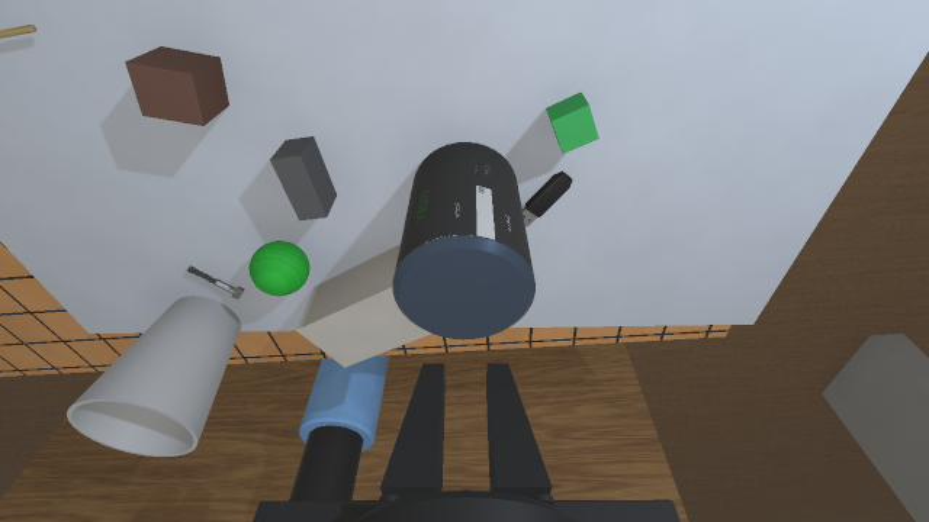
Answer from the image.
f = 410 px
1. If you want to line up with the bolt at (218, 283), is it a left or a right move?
Left.
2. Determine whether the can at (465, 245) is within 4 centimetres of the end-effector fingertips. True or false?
False.
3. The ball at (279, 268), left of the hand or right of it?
Left.
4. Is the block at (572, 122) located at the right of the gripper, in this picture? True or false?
True.
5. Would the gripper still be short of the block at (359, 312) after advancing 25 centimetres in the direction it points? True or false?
False.
